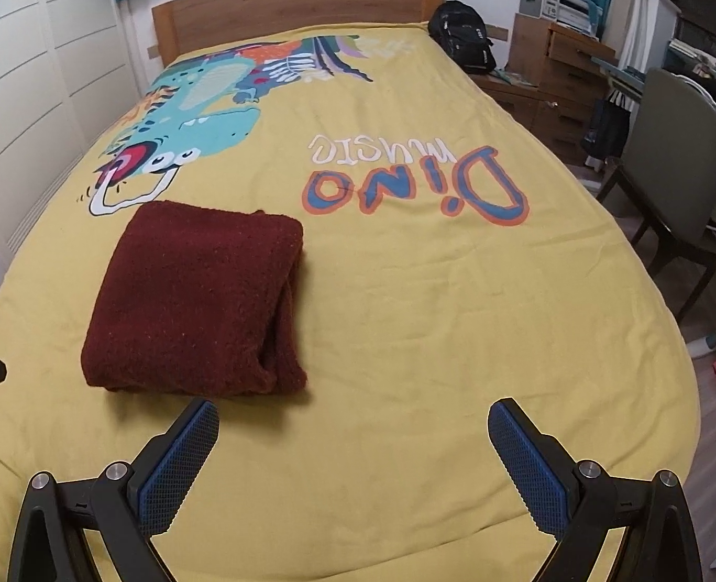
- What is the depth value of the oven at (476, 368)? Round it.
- Not visible.
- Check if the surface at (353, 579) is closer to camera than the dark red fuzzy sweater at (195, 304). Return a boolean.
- True
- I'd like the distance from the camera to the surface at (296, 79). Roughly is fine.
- 916 mm.
